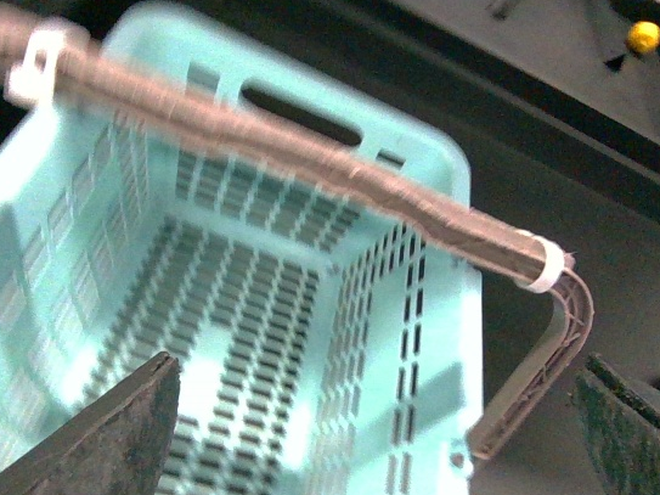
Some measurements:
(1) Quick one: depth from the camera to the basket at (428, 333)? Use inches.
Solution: 13.8 in
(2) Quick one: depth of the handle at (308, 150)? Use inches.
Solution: 8.3 in
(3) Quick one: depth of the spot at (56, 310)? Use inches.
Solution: 12.8 in
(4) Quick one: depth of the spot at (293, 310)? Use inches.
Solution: 19.4 in
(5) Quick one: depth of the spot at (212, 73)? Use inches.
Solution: 15.2 in
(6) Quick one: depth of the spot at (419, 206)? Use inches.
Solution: 8.5 in
